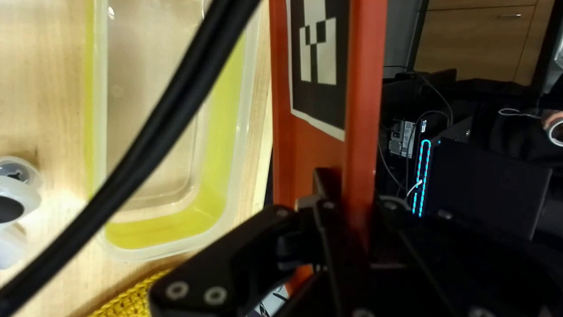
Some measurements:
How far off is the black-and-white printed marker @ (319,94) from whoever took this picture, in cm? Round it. Around 15 centimeters
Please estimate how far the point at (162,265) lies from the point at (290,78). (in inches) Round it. Around 10 inches
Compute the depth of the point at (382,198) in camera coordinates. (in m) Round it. Around 0.13 meters
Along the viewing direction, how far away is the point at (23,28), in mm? Around 220 millimeters
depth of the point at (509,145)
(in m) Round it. Around 1.63 meters
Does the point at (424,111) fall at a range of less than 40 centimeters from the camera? No
